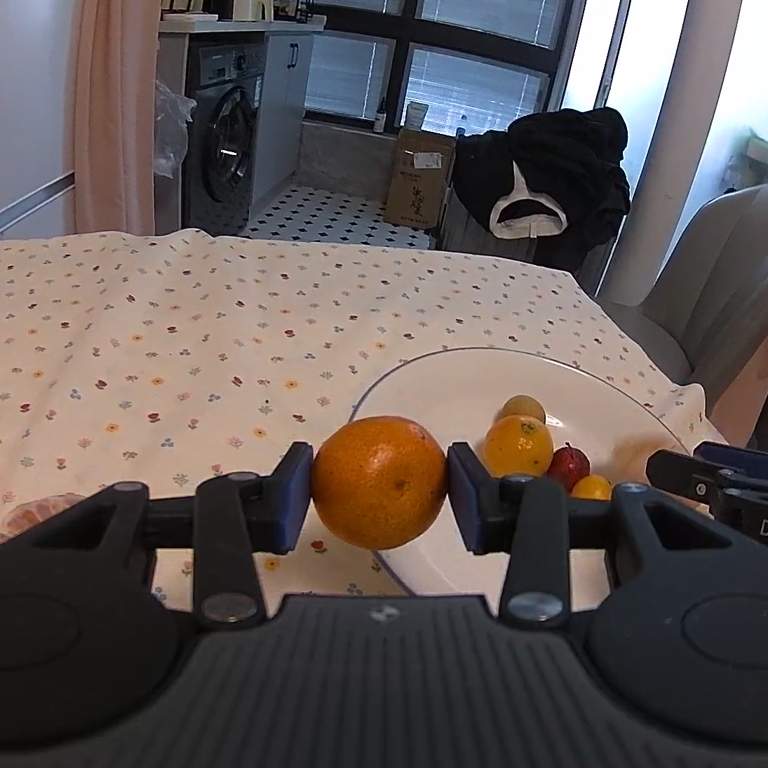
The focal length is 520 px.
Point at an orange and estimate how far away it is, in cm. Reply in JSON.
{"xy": [378, 477], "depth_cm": 13.1}
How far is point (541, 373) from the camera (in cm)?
32.3
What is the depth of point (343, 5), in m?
2.356
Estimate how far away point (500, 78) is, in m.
2.447
